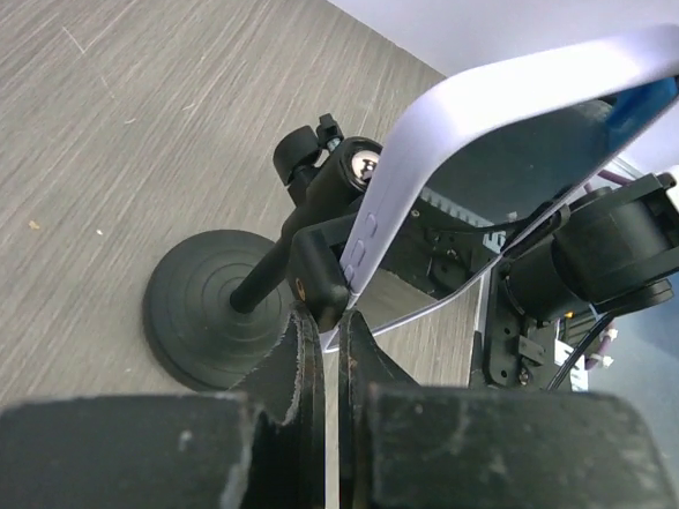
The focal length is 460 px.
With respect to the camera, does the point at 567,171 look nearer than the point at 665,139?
Yes

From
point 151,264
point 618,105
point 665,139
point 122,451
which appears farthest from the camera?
point 665,139

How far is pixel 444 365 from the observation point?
0.356 meters

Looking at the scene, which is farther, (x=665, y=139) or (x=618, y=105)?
(x=665, y=139)

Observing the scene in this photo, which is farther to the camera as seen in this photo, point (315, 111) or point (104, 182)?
point (315, 111)

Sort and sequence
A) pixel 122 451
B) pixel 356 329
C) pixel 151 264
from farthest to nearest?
pixel 151 264
pixel 356 329
pixel 122 451

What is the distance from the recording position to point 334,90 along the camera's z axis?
0.447m

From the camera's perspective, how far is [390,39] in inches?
21.31

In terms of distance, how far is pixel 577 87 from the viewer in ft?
0.264

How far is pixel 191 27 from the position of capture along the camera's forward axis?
403 mm

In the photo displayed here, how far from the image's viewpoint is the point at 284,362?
0.096 m

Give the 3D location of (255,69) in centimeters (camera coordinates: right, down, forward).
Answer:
(-7.6, -16.7, 41.3)

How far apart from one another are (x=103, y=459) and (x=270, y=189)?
0.337 meters

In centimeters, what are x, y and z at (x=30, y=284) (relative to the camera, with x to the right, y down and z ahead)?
(-17.8, 1.7, 25.8)

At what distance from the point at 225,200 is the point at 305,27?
0.241 metres

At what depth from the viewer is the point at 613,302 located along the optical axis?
323 mm

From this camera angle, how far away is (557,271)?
1.180 ft

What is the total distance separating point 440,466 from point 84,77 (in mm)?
389

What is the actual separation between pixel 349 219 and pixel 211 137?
0.848 feet

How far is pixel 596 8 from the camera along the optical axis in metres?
0.501

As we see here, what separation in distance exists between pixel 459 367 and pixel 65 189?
0.311 meters

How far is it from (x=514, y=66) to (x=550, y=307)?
343 millimetres

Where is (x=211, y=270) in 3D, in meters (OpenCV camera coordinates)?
(-0.082, 0.010, 0.291)
